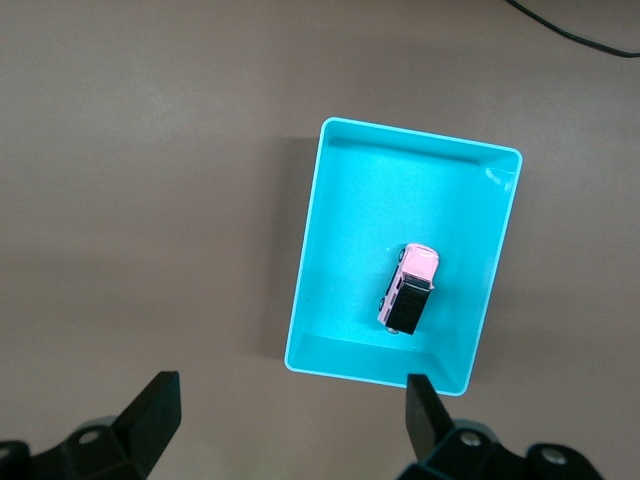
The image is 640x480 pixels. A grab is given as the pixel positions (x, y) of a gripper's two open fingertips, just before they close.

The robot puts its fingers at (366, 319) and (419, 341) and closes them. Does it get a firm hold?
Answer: No

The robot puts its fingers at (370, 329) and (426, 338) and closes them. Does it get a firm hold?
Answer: No

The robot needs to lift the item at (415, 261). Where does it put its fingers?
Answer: [[378, 286], [436, 294]]

